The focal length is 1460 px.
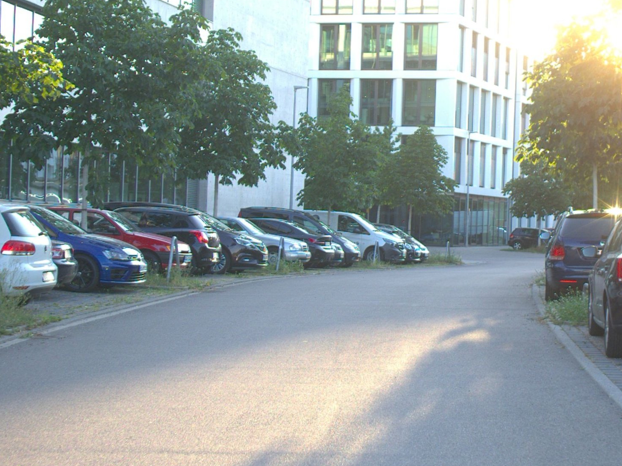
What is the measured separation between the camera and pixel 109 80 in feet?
85.3

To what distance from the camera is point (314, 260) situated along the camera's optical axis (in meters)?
38.0

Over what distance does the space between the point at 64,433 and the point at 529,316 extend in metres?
11.3

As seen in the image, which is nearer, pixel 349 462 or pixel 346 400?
pixel 349 462

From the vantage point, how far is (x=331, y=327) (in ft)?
58.3

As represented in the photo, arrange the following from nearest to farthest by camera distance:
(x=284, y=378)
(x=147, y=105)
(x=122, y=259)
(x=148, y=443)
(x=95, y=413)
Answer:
(x=148, y=443) → (x=95, y=413) → (x=284, y=378) → (x=122, y=259) → (x=147, y=105)

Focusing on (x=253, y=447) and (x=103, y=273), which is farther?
(x=103, y=273)

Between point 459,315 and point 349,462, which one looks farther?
point 459,315

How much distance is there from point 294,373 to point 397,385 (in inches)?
47.7

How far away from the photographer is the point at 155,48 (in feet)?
86.7

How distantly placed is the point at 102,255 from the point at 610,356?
11852mm

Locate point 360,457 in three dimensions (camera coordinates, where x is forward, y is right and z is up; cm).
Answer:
(867, 29, -133)

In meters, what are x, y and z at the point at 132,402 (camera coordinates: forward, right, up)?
(10.91, -1.33, -1.26)

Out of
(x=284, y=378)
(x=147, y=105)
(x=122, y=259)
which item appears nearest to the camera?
(x=284, y=378)

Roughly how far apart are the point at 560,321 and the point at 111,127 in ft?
37.6

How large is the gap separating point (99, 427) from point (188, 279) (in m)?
17.1

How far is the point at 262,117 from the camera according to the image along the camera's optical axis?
36.5 meters

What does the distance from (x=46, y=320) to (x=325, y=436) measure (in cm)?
866

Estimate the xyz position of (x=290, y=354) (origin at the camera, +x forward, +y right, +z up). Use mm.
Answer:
(14480, -199, -1204)

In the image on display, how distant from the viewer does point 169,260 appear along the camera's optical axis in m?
26.9

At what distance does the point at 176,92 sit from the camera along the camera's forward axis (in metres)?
27.8

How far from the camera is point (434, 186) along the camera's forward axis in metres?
62.2

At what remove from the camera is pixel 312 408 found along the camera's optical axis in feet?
35.0
